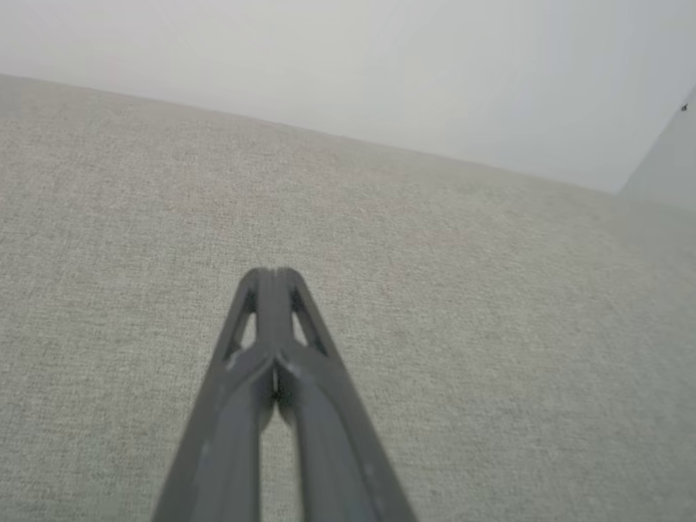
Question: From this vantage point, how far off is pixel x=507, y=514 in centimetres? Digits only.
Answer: 23.0

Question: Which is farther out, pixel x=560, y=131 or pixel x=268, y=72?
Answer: pixel x=560, y=131

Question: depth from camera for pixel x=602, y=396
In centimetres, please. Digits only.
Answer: 29.4

